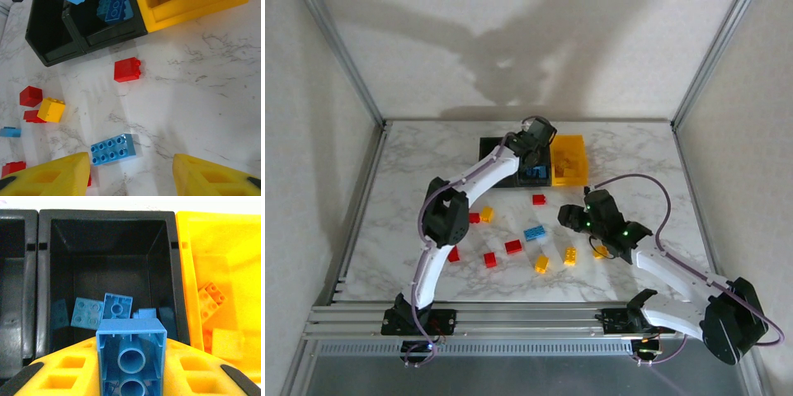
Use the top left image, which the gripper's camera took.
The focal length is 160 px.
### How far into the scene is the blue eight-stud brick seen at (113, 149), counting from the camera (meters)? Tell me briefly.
The depth is 0.225 m.

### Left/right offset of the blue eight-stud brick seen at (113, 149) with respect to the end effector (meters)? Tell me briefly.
0.026 m left or so.

